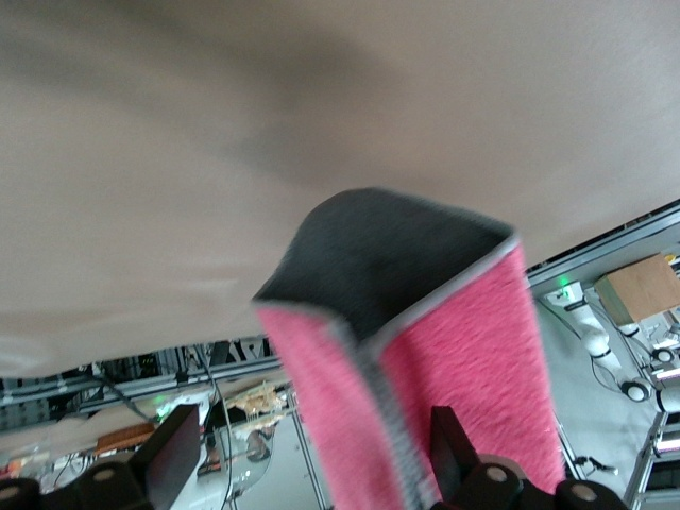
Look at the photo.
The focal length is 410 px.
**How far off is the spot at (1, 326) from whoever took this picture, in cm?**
48.5

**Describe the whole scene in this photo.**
A pink and dark grey cloth with grey edging is held up near the black fingers of a gripper. A broad, plain beige surface fills the upper part of the view. Behind are metal frames, cables, assorted items and white robot arms near a cardboard-coloured box.

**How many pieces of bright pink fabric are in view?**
There is one piece of bright pink fabric.

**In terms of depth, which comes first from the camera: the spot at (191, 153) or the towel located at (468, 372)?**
towel located at (468, 372)

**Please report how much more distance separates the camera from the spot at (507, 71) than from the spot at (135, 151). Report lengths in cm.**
4.7

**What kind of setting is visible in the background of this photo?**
A robotics lab or workshop

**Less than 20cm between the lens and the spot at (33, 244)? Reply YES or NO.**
NO

